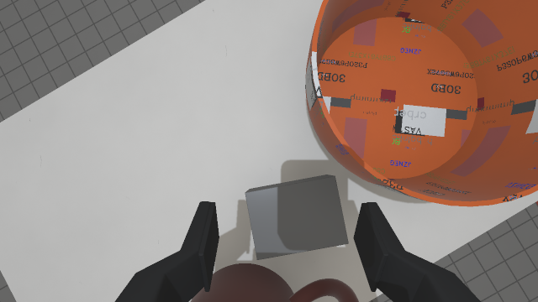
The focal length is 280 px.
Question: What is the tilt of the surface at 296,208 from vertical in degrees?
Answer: 90°

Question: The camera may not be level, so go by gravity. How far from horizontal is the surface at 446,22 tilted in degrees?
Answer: 78°

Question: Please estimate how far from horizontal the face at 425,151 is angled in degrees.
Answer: 0°

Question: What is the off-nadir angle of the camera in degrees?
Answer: 4°

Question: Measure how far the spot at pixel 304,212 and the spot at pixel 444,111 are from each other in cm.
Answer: 13 centimetres

